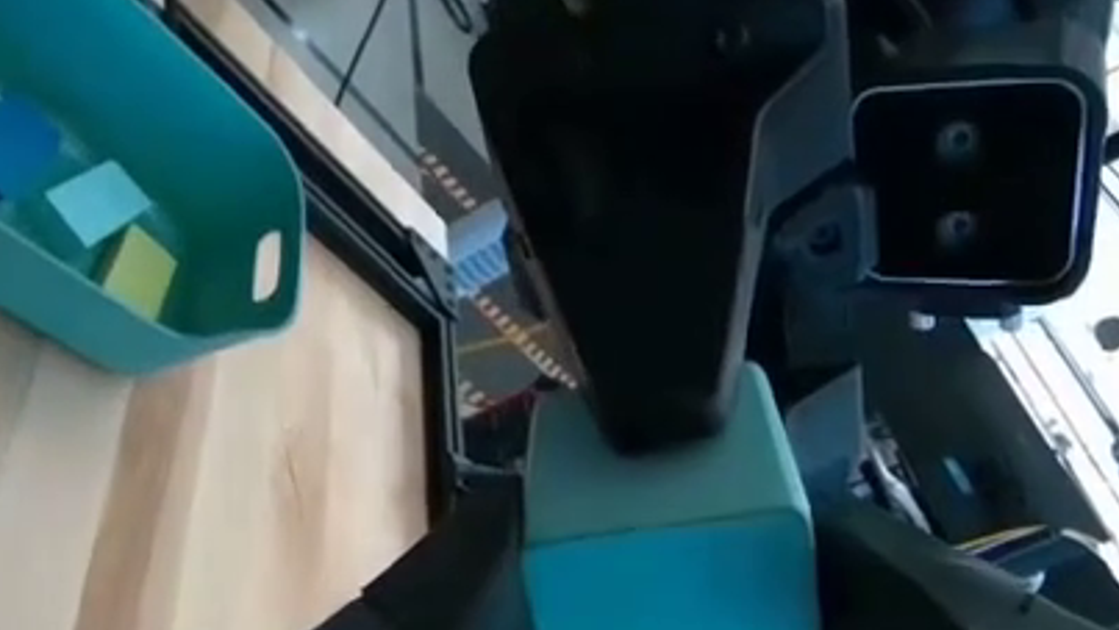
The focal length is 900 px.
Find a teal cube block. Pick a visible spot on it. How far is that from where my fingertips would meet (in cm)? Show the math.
Where the fingertips would meet: pixel (671, 519), depth ≈ 10.9 cm
Teal cube block: pixel (670, 542), depth ≈ 9.1 cm
Forward = object depth - fingertip depth = 9.1 - 10.9 = -1.8 cm
Right of the fingertips ≈ -0.2 cm
Down from the fingertips ≈ -0.1 cm
Straight-line distance = √(forward² + right² + down²) = √((-1.8)² + (-0.2)² + (-0.1)²) = 1.8 cm
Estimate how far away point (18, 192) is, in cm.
39.7
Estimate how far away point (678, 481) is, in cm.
9.5
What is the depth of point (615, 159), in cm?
13.5
